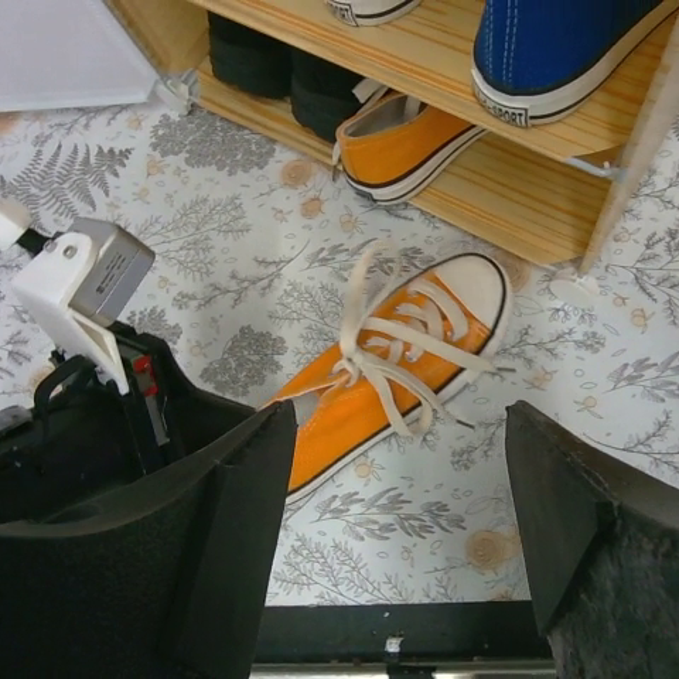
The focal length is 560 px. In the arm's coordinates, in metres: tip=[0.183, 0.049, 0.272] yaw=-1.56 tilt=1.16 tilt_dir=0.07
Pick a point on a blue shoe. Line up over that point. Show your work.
Blue shoe: pixel (545, 53)
Spot straight below the gripper: (454, 471)
Error right in the image ≈ 0.059 m
Error up in the image ≈ 0.182 m
Image right, in the arm's axes = (cos(yaw), sin(yaw)) = (cos(-1.56), sin(-1.56)) = (0.011, -1.000)
Image up, in the arm's axes = (-sin(yaw), cos(yaw)) = (1.000, 0.011)
Move = error right × image right + error up × image up = 0.059 × (0.011, -1.000) + 0.182 × (1.000, 0.011) = (0.183, -0.057) m
Target = tip + move = (0.183, 0.049) + (0.183, -0.057) = (0.366, -0.008) m
Length of the move = √(0.183² + (-0.057)²) = 0.192 m
Already lined up (within 0.02 m)? 0.192 ≥ 0.02, so no
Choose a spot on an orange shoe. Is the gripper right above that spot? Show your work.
Orange shoe: pixel (422, 340)
Spot straight below the gripper: (454, 471)
Error right in the image ≈ -0.016 m
Error up in the image ≈ 0.085 m
Image right, in the arm's axes = (cos(yaw), sin(yaw)) = (cos(-1.56), sin(-1.56)) = (0.011, -1.000)
Image up, in the arm's axes = (-sin(yaw), cos(yaw)) = (1.000, 0.011)
Move = error right × image right + error up × image up = -0.016 × (0.011, -1.000) + 0.085 × (1.000, 0.011) = (0.085, 0.017) m
Target = tip + move = (0.183, 0.049) + (0.085, 0.017) = (0.268, 0.066) m
Length of the move = √(0.085² + 0.017²) = 0.087 m
Lined up (within 0.02 m)? 0.087 ≥ 0.02, so no
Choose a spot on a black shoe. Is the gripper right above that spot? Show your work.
Black shoe: pixel (249, 60)
Spot straight below the gripper: (454, 471)
Error right in the image ≈ -0.155 m
Error up in the image ≈ 0.329 m
Image right, in the arm's axes = (cos(yaw), sin(yaw)) = (cos(-1.56), sin(-1.56)) = (0.011, -1.000)
Image up, in the arm's axes = (-sin(yaw), cos(yaw)) = (1.000, 0.011)
Move = error right × image right + error up × image up = -0.155 × (0.011, -1.000) + 0.329 × (1.000, 0.011) = (0.327, 0.159) m
Target = tip + move = (0.183, 0.049) + (0.327, 0.159) = (0.510, 0.208) m
Length of the move = √(0.327² + 0.159²) = 0.364 m
Lined up (within 0.02 m)? 0.364 ≥ 0.02, so no
